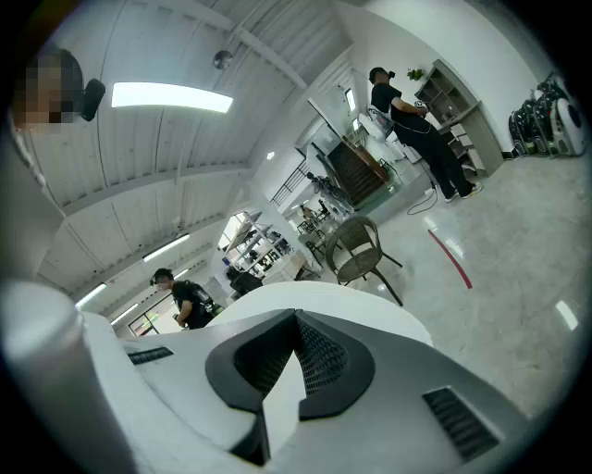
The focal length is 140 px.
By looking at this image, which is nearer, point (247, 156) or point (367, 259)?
point (367, 259)

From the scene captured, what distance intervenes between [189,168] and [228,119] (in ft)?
3.016

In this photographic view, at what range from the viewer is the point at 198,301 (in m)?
1.236

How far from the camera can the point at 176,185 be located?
1.522m

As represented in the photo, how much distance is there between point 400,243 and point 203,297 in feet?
7.246

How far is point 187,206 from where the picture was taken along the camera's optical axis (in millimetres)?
2336

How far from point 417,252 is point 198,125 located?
277.1cm

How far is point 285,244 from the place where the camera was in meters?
3.331

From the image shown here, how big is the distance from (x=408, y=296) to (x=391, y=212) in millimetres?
1695

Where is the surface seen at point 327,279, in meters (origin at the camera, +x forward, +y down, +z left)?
(1.969, 0.612, -0.459)

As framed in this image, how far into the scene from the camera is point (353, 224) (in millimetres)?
1086

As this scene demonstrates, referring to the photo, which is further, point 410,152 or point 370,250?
point 410,152

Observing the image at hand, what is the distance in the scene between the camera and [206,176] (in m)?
1.928

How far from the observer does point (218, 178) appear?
243.0 centimetres

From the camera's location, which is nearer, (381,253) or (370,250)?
(381,253)

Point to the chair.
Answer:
(356,249)

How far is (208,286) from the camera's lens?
4.876 m

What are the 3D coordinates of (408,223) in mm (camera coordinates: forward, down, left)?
(1475, -174, -1405)
